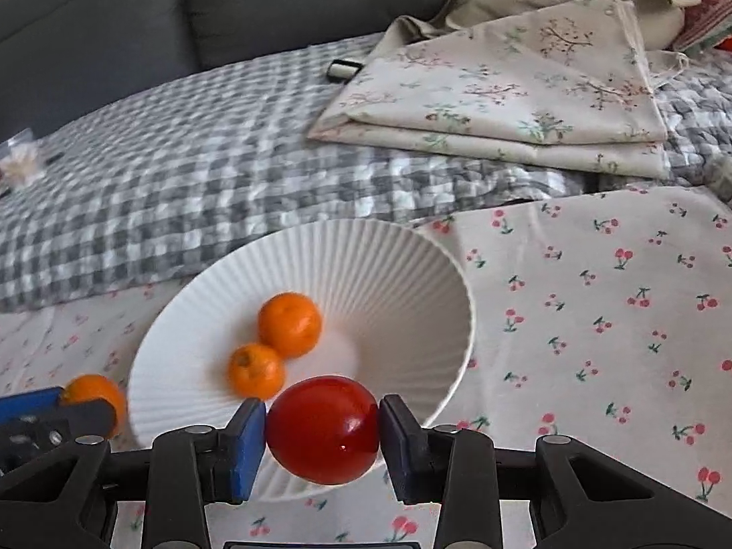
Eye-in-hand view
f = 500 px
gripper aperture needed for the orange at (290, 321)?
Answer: About 0.041 metres, judging by the image.
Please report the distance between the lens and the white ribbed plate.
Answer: 0.319 metres or so.
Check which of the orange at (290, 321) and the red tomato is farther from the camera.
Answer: I'd go with the orange.
